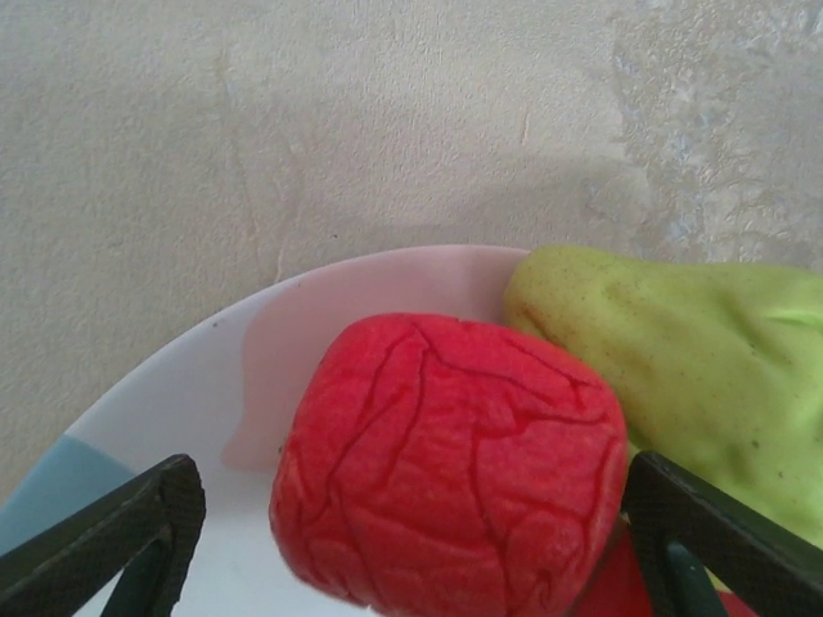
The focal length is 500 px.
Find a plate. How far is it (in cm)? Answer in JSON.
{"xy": [215, 397], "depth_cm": 11.6}
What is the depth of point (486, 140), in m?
0.148
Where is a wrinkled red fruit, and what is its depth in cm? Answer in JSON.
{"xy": [450, 481], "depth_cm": 7.4}
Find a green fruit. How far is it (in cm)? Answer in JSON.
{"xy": [707, 350], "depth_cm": 9.4}
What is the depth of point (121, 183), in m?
0.120
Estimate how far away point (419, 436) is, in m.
0.075
